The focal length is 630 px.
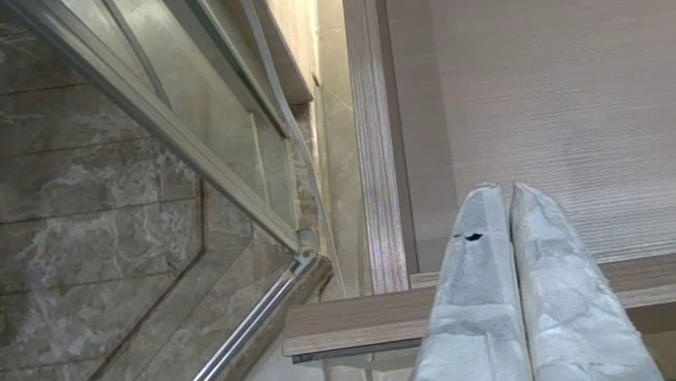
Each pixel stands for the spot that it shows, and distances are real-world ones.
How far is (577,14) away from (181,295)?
0.466 m

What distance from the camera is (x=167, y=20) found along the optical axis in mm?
433

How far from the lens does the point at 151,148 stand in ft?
2.438

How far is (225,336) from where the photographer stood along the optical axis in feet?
2.085

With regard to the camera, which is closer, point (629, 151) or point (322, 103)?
point (629, 151)

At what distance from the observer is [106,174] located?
0.738m

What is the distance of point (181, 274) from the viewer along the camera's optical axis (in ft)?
2.236

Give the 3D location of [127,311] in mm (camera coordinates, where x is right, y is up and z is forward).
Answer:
(-212, -126, 674)

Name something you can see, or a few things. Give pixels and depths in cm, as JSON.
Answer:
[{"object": "metal rail", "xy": [122, 90], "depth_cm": 33.7}]

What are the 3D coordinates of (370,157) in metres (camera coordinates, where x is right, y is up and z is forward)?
(0.015, 0.015, 0.303)

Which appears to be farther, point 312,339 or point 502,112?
point 502,112

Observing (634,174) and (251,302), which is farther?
(251,302)

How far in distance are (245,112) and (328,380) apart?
0.277 meters

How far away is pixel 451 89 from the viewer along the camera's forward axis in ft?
1.466

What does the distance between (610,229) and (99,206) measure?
1.785 ft

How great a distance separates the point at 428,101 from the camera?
17.58 inches

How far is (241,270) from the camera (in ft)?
2.166

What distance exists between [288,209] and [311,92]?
5.28 inches
